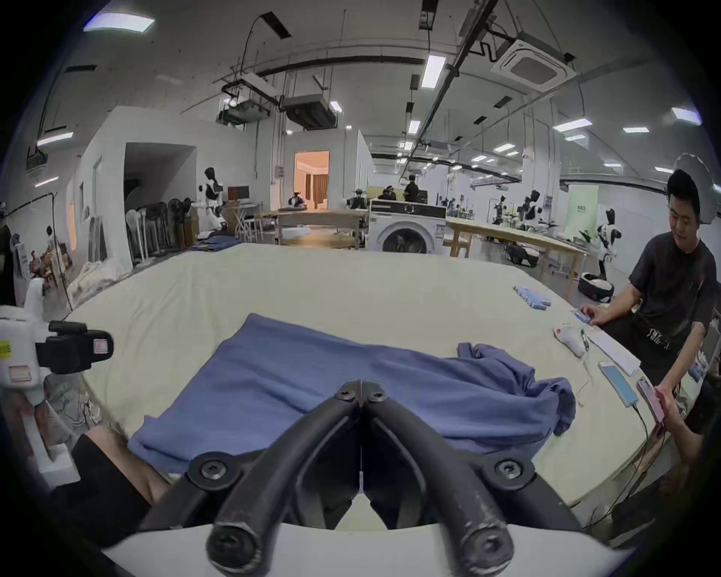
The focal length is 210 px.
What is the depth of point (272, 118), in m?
4.53
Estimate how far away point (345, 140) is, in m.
5.37
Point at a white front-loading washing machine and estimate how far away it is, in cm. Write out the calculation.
Location: (399, 227)
Edge pixels: (368, 224), (444, 231)
Size in the image = √((444 - 368)² + (231 - 224)²) = 76 px
Physical size ≈ 58.0 cm
Depth = focal length × physical size / size in the image = 210 × 58.0 / 76 = 160.3 cm
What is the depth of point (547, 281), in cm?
273.9
